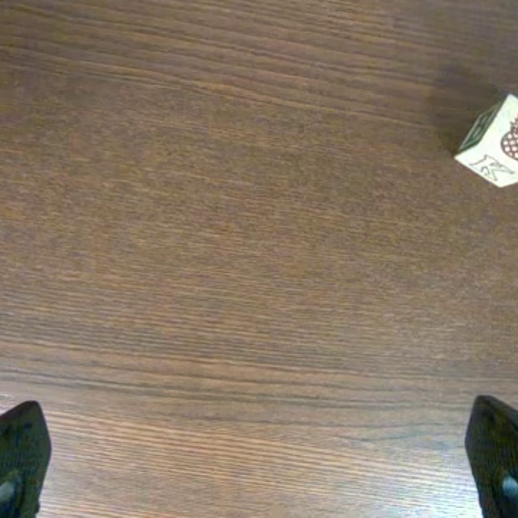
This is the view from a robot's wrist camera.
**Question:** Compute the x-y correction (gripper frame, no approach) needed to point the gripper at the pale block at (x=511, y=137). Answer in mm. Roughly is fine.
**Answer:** right: 120 mm and up: 27 mm

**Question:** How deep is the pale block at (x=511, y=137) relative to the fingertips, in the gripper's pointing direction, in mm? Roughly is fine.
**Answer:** 155 mm

